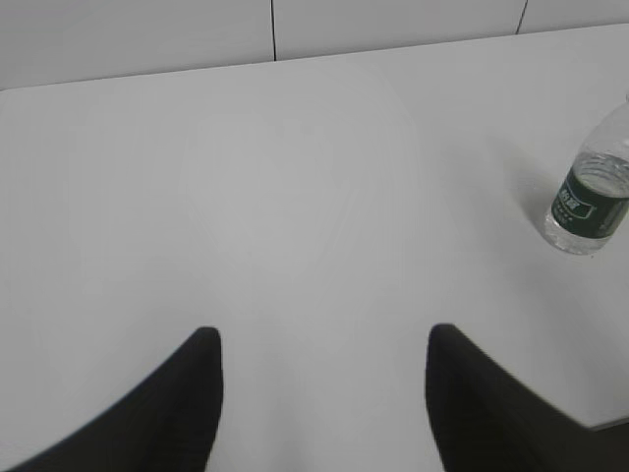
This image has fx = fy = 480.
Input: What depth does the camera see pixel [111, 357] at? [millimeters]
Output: Close to 392 millimeters.
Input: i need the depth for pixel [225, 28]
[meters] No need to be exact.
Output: I'd estimate 0.67 meters.
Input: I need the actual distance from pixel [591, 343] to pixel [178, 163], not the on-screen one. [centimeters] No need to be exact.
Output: About 45 centimeters apart.
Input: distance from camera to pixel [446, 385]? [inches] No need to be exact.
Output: Somewhere near 4 inches.
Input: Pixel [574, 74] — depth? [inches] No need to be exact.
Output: 27 inches.
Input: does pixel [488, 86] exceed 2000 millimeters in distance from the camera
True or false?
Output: false
